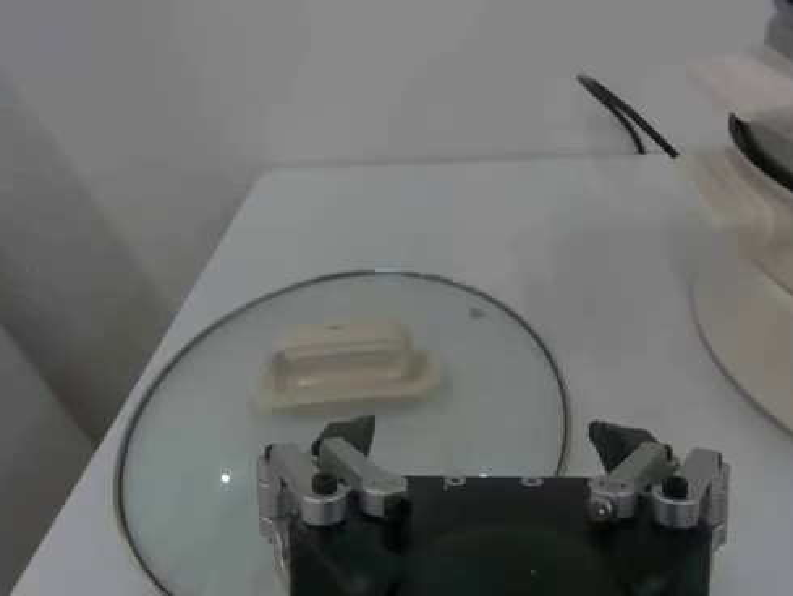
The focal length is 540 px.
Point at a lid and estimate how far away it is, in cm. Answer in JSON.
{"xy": [483, 425], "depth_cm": 32.9}
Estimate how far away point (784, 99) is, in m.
0.24
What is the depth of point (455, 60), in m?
0.55
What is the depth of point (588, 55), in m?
0.56
